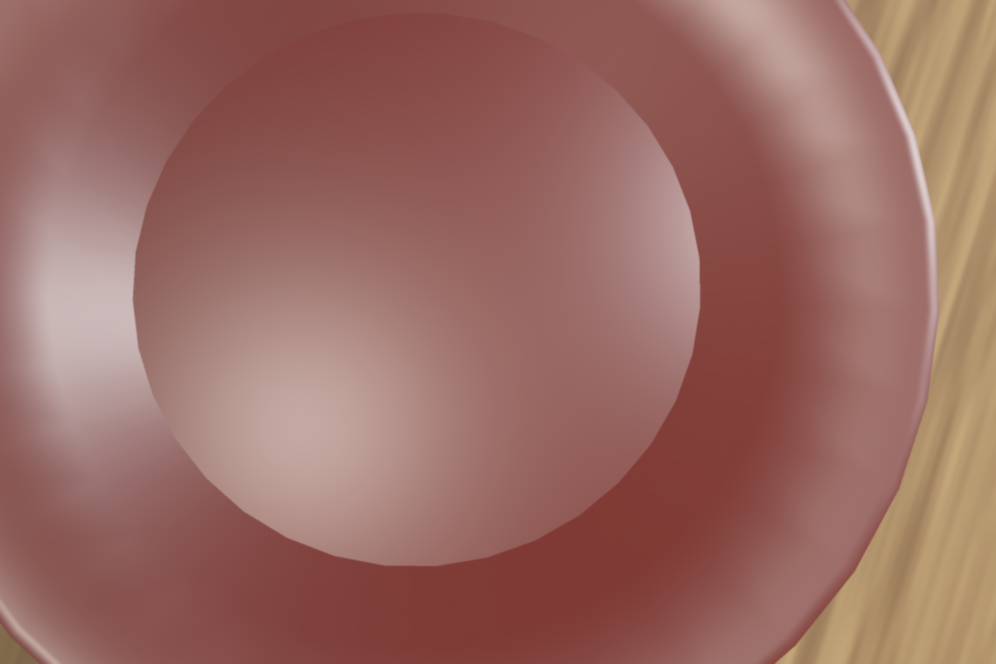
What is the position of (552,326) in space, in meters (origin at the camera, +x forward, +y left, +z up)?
(0.301, -0.012, 0.001)

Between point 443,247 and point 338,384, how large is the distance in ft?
0.126

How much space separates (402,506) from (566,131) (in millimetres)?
92

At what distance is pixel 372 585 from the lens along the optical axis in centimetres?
28.9

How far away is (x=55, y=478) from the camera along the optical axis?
0.285m

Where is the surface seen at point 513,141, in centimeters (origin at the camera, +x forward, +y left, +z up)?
(30.9, -0.4, 4.3)

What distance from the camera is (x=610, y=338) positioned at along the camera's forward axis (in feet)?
0.987

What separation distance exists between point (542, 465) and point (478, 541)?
2.1cm

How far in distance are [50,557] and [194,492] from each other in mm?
32

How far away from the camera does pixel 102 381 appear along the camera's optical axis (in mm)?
296

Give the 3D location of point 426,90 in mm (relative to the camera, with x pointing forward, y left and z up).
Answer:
(311, 16, 55)

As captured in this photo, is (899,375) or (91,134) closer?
(899,375)

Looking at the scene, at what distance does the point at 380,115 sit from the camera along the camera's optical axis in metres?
0.310

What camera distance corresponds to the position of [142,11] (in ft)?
1.002

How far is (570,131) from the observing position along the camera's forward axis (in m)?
0.310

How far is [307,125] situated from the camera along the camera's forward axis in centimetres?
31.0

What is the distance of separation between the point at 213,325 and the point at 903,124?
156 mm

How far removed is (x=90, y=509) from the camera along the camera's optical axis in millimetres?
285

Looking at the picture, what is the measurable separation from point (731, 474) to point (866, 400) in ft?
0.105
